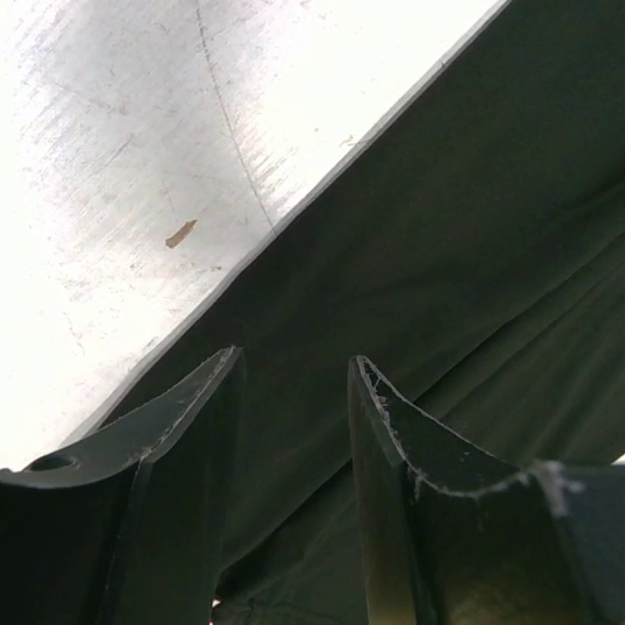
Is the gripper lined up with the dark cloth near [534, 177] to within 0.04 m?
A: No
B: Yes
A
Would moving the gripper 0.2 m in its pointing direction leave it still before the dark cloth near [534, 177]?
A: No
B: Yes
A
